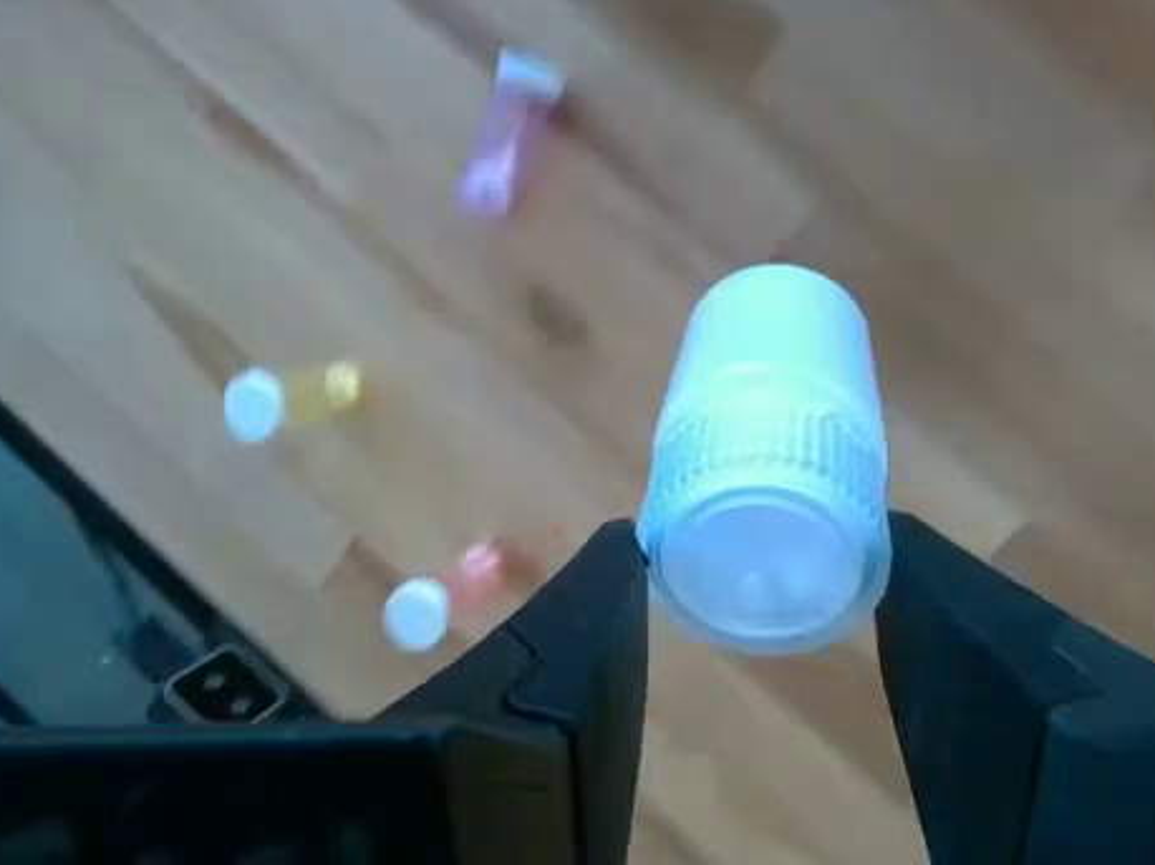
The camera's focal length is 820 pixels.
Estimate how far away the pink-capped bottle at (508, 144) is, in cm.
33.4
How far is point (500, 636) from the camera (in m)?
0.072
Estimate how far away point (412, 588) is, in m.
0.331
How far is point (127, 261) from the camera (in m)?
0.416
